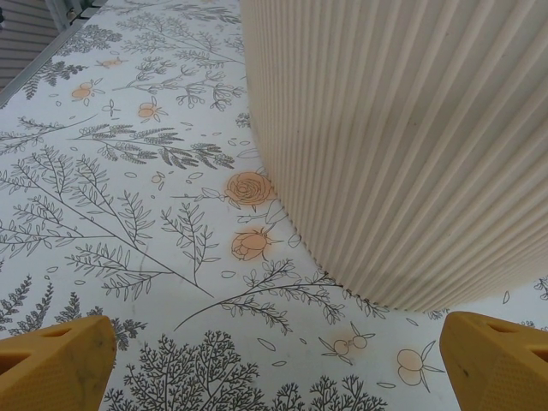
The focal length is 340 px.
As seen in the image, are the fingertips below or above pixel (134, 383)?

above

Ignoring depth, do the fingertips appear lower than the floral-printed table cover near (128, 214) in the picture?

yes

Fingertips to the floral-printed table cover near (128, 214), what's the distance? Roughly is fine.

13 centimetres

